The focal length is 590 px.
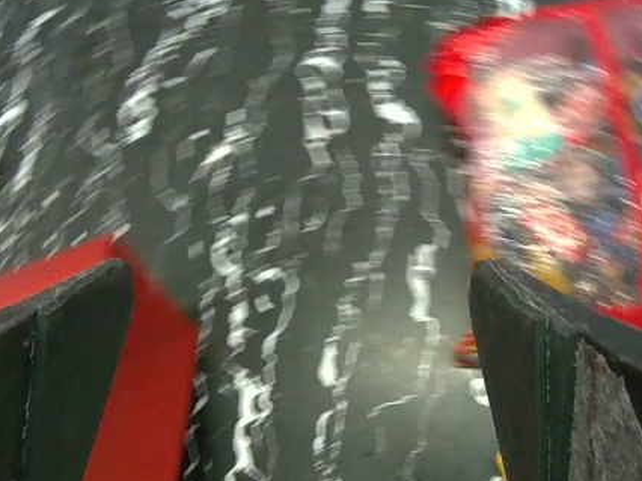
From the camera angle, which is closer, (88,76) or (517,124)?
(517,124)

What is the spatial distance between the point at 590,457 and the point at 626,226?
0.873 ft

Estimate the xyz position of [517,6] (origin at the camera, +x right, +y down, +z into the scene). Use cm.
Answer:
(14.9, -17.7, 43.5)

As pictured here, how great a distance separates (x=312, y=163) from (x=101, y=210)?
0.175 metres

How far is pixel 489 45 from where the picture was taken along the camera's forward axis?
364 mm

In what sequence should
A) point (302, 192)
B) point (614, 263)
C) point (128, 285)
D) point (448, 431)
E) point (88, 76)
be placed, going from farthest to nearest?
point (88, 76) > point (302, 192) > point (448, 431) > point (614, 263) > point (128, 285)

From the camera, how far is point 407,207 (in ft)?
1.361

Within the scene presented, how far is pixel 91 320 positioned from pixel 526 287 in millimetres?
90

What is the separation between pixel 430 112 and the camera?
429mm

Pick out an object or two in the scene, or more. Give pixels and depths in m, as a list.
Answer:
- red bags (620, 168): 0.323 m

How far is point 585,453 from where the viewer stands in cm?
8.8

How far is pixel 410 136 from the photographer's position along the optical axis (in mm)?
429

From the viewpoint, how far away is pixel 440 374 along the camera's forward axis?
38.0 cm

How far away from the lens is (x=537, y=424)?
10.7cm

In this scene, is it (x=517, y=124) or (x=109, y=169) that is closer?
(x=517, y=124)

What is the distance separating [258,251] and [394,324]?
0.112 meters

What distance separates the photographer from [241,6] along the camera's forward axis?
49.8cm

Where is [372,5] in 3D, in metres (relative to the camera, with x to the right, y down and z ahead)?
(0.042, -0.190, 0.467)
